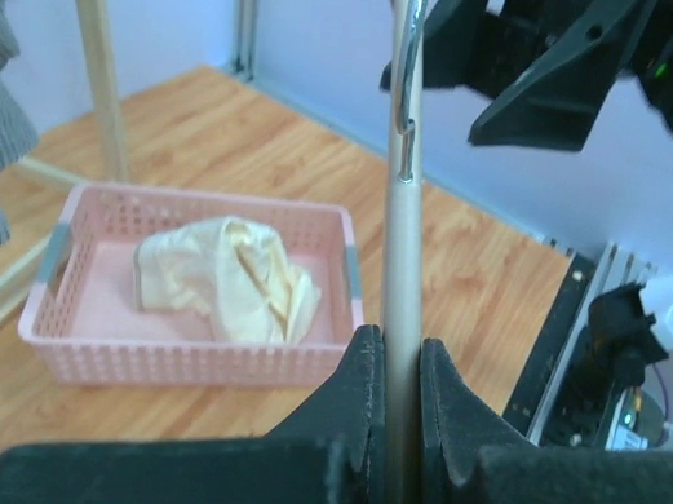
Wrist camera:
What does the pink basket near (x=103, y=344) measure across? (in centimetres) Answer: I'd put it at 29.5cm.
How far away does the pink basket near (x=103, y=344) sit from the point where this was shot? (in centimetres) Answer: Around 46.9cm.
